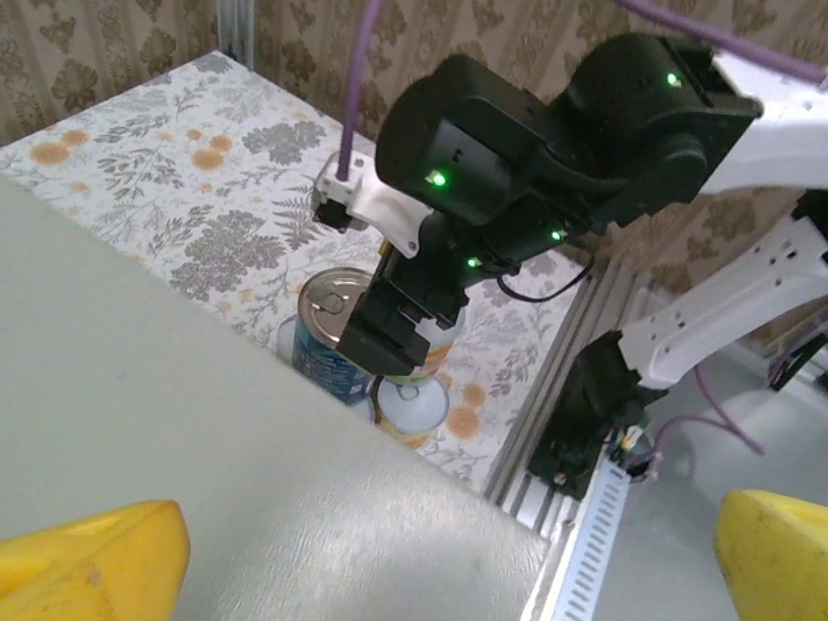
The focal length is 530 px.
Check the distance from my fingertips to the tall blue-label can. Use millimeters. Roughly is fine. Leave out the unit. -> 366
